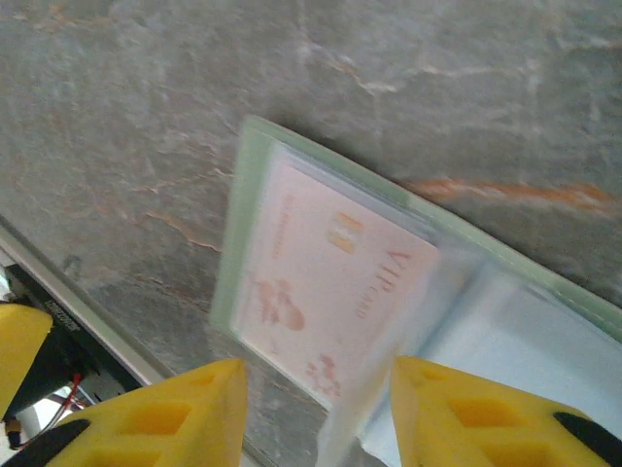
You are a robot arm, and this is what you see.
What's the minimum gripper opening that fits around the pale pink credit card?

5.7cm

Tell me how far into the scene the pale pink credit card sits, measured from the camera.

12.4cm

